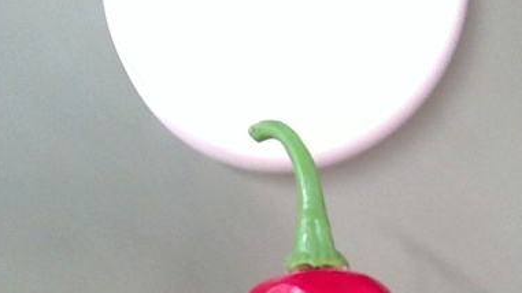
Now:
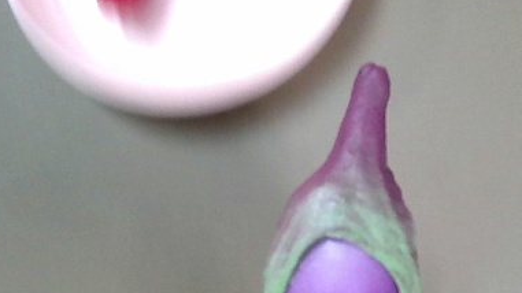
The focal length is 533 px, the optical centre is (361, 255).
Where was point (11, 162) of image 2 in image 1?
[169, 230]
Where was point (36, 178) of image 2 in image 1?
[195, 239]
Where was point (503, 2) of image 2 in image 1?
out of view
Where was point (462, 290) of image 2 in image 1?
out of view
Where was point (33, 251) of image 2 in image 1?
out of view
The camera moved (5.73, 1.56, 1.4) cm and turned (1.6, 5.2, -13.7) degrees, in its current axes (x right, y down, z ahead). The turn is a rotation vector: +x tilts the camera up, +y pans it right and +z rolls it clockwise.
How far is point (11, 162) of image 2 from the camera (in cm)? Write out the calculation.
Match in image 1: (169, 230)
Lens distortion: small
With the camera's turn undone = (169, 230) rotated by (-1.6, -5.2, 13.7) degrees = (123, 192)
Disparity in x = 123 - 11 = 112 px
Pixels from centre = 123 - 361 = -238 px
Depth = (focal length * move right - pixels from centre * move ahead) / disparity = (533 * 5.73 - (-238) * 1.4) / 112 = (3054.09 - (-333.2)) / 112 = 3387.29 / 112 = 30.2 cm
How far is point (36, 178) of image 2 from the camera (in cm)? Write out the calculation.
Match in image 1: (195, 239)
Lens distortion: small
With the camera's turn undone = (195, 239) rotated by (-1.6, -5.2, 13.7) degrees = (148, 208)
Disparity in x = 148 - 36 = 112 px
Pixels from centre = 148 - 361 = -213 px
Depth = (focal length * move right - pixels from centre * move ahead) / disparity = (533 * 5.73 - (-213) * 1.4) / 112 = (3054.09 - (-298.2)) / 112 = 3352.29 / 112 = 29.9 cm
